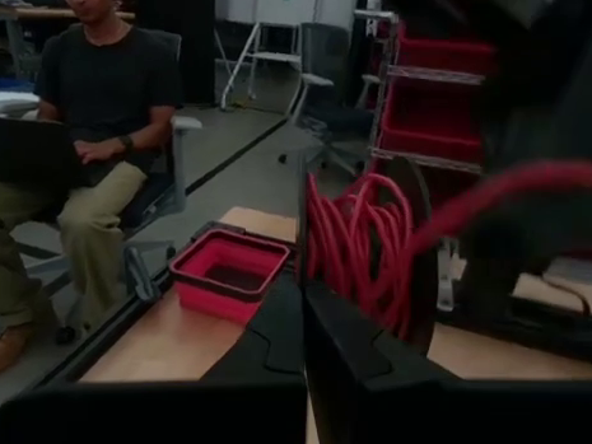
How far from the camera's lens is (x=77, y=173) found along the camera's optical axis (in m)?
1.10

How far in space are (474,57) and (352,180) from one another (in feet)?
5.34

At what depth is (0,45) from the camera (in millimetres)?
3044

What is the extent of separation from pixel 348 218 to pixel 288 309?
1.97 inches

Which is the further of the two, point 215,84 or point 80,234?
point 215,84

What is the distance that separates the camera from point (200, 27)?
14.098ft

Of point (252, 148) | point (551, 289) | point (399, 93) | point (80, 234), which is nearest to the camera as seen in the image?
point (551, 289)

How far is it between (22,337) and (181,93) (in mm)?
1050

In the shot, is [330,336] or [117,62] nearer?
[330,336]

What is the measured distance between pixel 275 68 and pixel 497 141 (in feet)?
17.20

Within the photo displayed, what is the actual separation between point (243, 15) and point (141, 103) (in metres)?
3.71

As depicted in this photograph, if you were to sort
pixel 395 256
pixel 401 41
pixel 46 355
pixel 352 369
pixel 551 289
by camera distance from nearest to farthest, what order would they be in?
pixel 352 369 < pixel 395 256 < pixel 551 289 < pixel 46 355 < pixel 401 41

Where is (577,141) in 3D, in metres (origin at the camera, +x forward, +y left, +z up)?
(0.089, -0.058, 0.017)

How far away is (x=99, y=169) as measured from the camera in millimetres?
1266

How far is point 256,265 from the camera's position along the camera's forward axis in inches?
20.61

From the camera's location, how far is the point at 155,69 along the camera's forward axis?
1.50 meters

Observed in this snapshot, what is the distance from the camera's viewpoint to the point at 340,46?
3.11 metres

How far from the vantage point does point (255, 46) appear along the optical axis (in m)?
4.86

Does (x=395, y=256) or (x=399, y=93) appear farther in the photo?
(x=399, y=93)

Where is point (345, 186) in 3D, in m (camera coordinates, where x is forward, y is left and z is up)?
(2.973, -0.348, 0.253)

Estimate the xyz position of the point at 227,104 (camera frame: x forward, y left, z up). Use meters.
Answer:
(4.888, 0.826, 1.398)

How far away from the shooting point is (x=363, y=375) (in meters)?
0.06

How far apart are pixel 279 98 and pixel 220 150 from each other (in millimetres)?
1709
